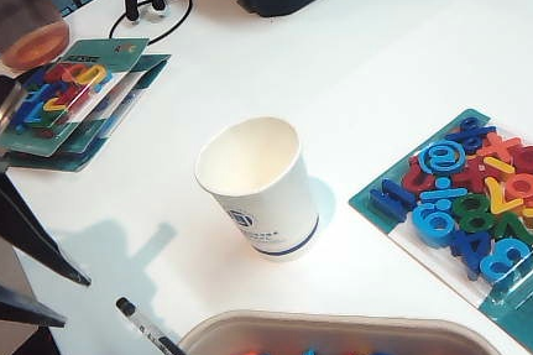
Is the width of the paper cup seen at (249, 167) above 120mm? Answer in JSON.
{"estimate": false}
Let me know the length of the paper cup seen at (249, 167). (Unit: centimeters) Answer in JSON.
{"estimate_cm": 9.5}
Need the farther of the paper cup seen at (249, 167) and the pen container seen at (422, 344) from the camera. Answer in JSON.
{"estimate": "paper cup"}
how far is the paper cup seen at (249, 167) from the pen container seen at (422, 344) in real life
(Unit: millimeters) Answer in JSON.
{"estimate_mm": 178}
